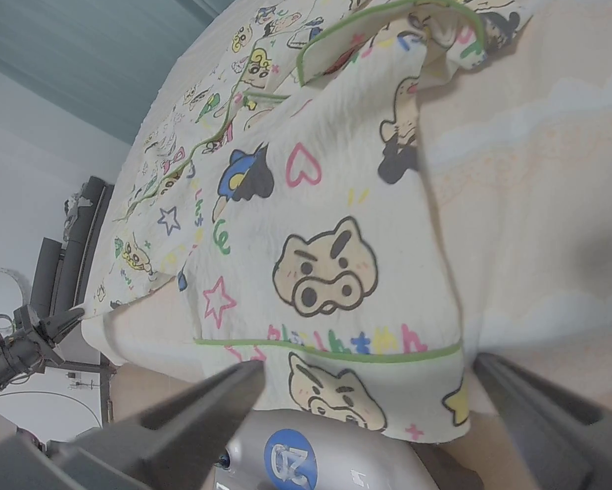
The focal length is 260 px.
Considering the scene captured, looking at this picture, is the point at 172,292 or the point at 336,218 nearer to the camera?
the point at 336,218

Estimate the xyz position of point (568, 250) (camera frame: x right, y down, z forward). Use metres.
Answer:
(0.079, 0.003, 0.052)

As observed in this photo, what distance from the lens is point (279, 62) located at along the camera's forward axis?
19.7 centimetres

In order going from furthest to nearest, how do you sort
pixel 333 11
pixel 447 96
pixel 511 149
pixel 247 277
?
pixel 333 11 > pixel 247 277 > pixel 447 96 > pixel 511 149

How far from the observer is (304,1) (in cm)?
23.4

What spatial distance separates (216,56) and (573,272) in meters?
0.653

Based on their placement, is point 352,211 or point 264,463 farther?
point 264,463

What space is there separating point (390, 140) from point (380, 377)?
0.094 meters

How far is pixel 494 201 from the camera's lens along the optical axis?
70 mm

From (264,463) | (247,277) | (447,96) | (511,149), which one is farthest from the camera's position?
(264,463)

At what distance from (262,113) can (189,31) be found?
5.878 feet

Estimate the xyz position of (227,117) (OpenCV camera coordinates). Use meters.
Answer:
(-0.075, -0.113, 0.217)

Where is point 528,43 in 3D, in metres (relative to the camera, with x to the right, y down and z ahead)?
(0.096, -0.093, 0.067)

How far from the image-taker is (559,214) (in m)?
0.055

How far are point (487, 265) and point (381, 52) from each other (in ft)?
0.304

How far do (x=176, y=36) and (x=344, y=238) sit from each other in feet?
6.482

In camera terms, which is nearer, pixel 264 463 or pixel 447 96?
pixel 447 96

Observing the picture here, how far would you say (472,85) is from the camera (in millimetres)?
84

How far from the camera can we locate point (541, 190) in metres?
0.060

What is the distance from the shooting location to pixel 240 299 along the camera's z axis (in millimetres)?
139

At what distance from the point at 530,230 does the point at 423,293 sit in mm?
42

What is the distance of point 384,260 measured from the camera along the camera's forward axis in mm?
92

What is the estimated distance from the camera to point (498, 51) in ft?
0.257
